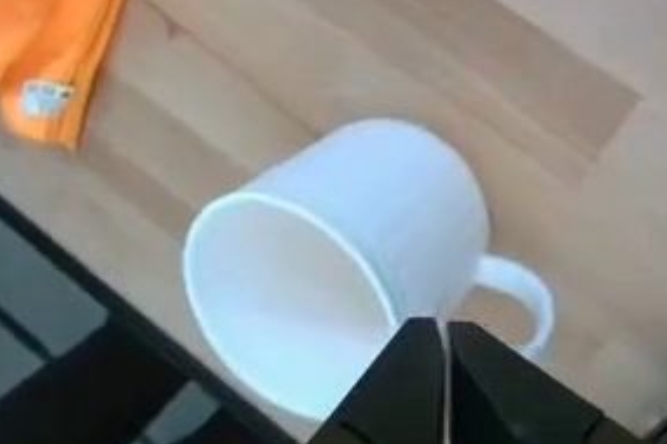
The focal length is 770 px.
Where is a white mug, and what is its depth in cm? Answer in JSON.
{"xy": [372, 266], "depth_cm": 22.4}
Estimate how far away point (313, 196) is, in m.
0.234
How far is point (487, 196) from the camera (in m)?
0.303
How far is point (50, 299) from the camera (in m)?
2.135
